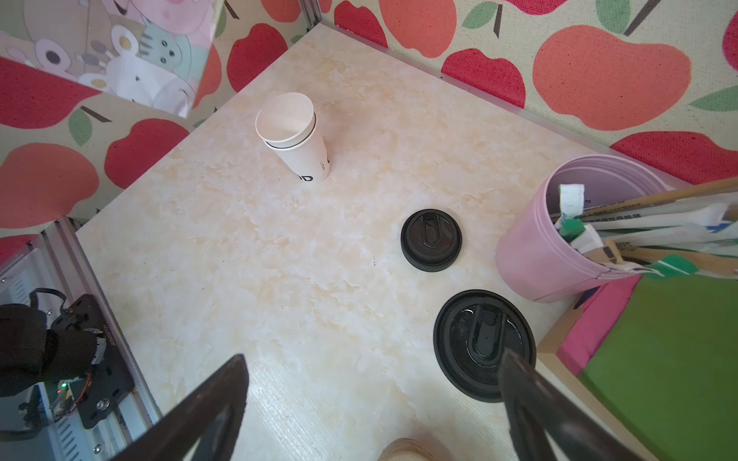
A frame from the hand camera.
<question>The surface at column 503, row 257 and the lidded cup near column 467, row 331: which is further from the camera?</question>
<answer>The surface at column 503, row 257 lies farther out.</answer>
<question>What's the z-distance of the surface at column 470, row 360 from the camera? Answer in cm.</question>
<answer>The depth is 22.9 cm.</answer>
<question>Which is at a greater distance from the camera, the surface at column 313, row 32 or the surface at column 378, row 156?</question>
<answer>The surface at column 313, row 32, by depth.</answer>
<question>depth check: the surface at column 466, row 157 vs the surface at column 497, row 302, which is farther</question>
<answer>the surface at column 466, row 157</answer>
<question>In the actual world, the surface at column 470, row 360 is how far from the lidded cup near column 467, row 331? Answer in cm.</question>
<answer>Around 2.2 cm.</answer>
